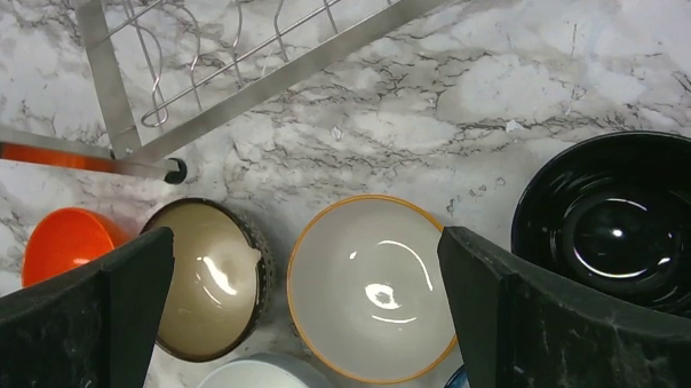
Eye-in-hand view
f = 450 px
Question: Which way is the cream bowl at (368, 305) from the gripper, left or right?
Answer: Right

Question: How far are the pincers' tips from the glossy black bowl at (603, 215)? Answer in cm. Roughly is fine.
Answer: 20 cm

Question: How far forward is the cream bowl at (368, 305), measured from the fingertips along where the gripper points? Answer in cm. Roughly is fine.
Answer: 5 cm

